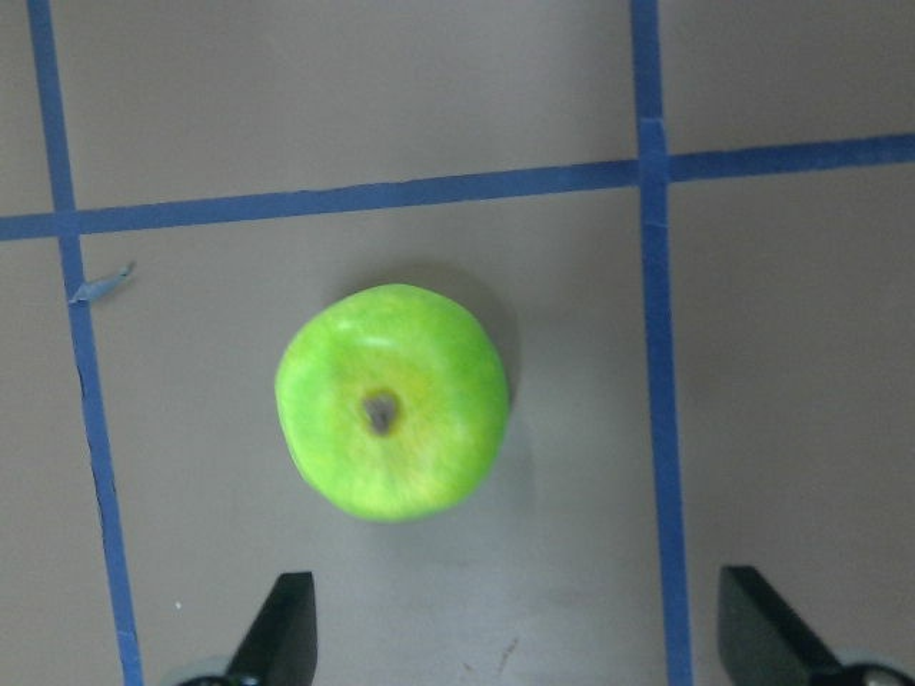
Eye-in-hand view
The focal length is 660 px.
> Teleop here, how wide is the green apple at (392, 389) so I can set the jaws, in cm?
About 7.8 centimetres across.
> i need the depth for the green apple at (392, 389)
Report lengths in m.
About 0.216 metres from the camera.
